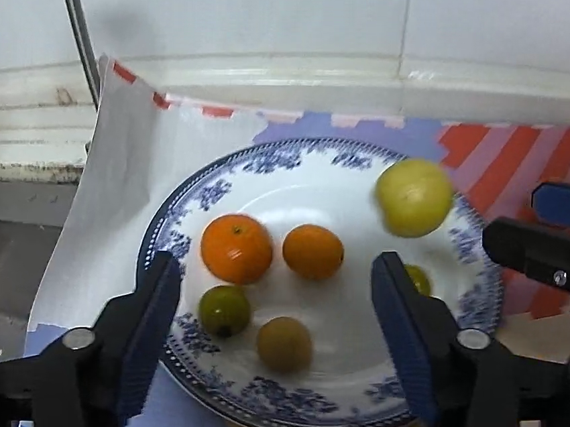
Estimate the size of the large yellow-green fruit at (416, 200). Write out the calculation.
Physical size ≈ 4.8 cm
Edge pixels: (403, 159), (427, 234)
Size in pixels = √((427 - 403)² + (234 - 159)²) = 79 px
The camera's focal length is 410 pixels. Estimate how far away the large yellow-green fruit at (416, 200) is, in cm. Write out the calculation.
Distance from the camera = focal length × physical size / size in pixels = 410 × 4.8 / 79 = 24.9 cm
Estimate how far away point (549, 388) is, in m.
0.06
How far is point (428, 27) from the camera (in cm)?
31.1
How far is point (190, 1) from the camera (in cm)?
30.7
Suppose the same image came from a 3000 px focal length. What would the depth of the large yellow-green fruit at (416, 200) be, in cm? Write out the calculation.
Distance from the camera = focal length × physical size / size in pixels = 3000 × 4.8 / 79 = 182.3 cm
